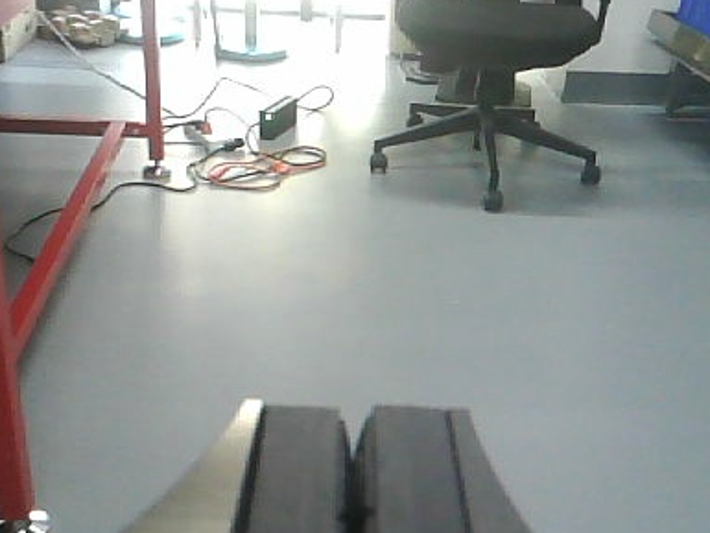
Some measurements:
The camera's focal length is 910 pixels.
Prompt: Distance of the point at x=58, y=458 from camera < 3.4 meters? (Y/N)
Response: Y

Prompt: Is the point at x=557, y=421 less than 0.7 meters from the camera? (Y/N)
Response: N

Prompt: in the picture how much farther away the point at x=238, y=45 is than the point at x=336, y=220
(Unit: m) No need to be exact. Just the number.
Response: 1.2

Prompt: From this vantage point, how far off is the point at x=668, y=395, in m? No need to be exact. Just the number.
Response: 1.7

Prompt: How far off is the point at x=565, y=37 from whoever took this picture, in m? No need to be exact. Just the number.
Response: 2.2

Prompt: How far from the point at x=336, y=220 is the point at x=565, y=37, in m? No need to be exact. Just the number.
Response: 0.7

